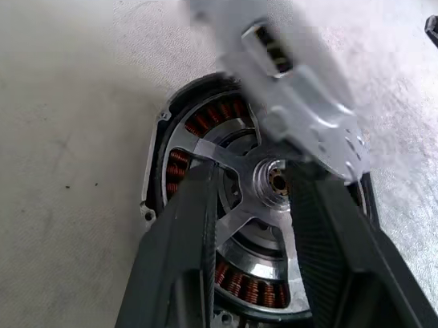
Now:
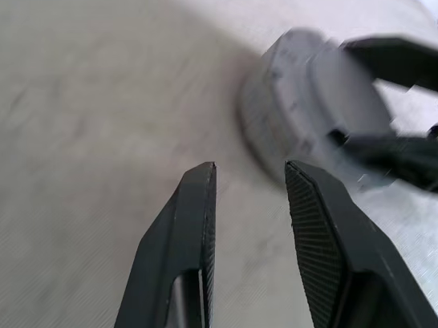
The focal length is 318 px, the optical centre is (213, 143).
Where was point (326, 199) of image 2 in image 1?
on the gripper
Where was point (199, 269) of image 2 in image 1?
on the gripper
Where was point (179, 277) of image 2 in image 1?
on the gripper
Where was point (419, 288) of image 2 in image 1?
on the gripper
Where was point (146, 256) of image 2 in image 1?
on the gripper
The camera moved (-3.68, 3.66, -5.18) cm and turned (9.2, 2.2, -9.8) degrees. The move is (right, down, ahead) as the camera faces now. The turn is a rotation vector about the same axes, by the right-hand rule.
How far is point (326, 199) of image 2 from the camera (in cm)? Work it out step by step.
Match in image 1: it moves with the camera, so can't triangulate
Estimated depth ≈ 7.2 cm
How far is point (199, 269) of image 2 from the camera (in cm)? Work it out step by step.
Match in image 1: it moves with the camera, so can't triangulate
Estimated depth ≈ 5.9 cm
